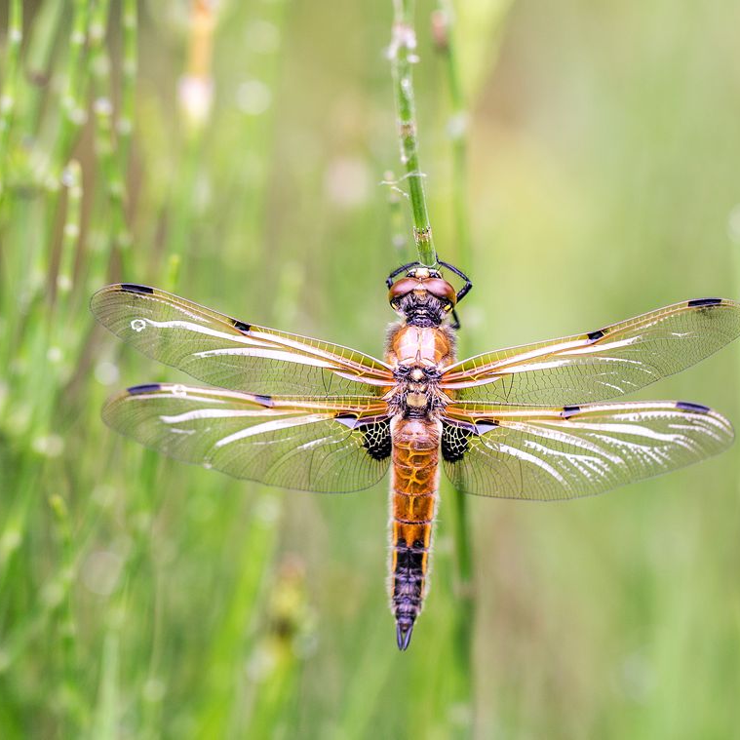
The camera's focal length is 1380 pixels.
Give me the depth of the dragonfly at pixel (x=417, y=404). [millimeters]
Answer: 154
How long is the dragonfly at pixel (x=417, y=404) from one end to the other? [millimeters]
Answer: 69
